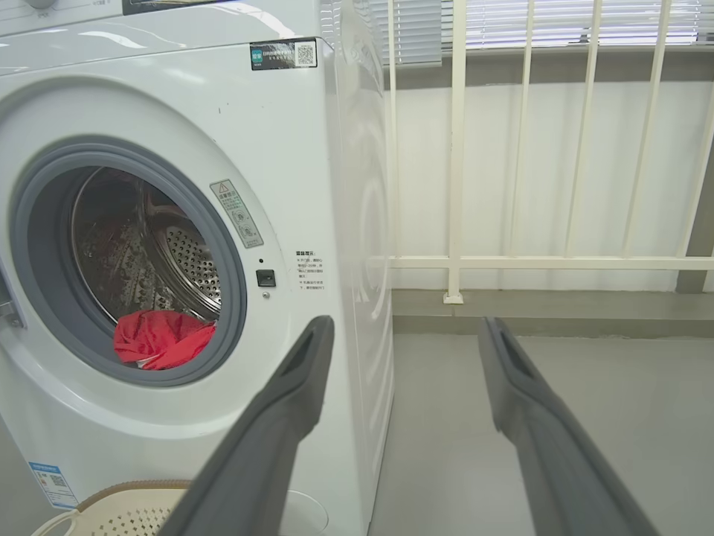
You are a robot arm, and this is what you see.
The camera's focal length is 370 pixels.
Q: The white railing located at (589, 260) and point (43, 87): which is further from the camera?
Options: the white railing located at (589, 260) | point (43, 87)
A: the white railing located at (589, 260)
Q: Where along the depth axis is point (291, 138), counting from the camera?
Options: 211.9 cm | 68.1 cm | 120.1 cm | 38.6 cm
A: 38.6 cm
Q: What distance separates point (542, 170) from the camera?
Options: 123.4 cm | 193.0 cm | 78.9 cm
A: 123.4 cm
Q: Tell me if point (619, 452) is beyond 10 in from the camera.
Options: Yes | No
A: Yes
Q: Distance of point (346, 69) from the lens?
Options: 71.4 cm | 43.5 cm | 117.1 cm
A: 43.5 cm
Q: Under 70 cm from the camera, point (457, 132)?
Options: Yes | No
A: No
